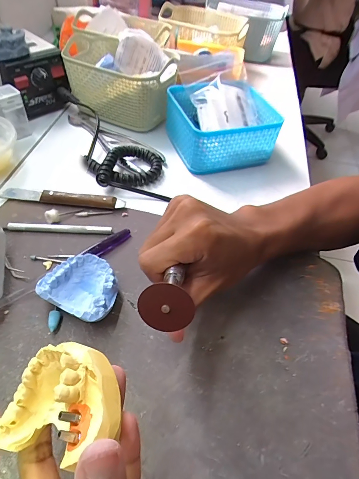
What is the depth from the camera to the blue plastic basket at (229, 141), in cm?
44.0
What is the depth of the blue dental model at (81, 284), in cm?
27.9
